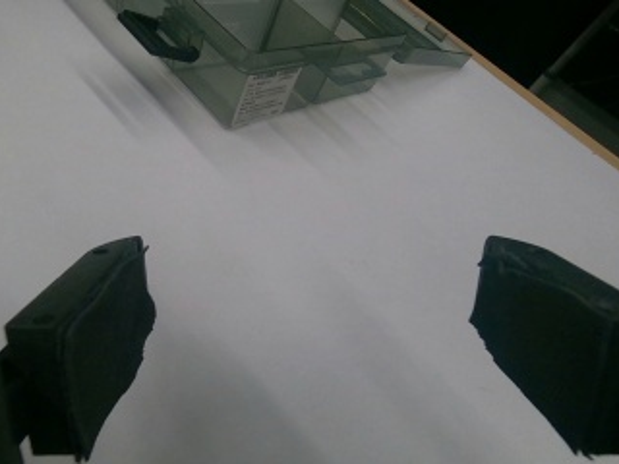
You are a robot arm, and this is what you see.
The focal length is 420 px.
Q1. How far is the surface at 575,260 from where the picture was taken, in metres?
A1. 0.253m

Q2. what is distance of the surface at 192,145 to the camera
Give it in metres.
A2. 0.182m

Q3. Which is the closer of the two, the surface at 58,252 or the surface at 608,435?
A3. the surface at 608,435

Q4. what is distance of the surface at 530,153 to the camera
Give it in metres.
A4. 0.319m

Q5. Give me the direct distance from the surface at 409,219 to the surface at 308,368. Give it in metres.
A5. 0.102m

Q6. Which is nearer to us in this shot, the surface at 409,219 or the surface at 308,368?
A6. the surface at 308,368

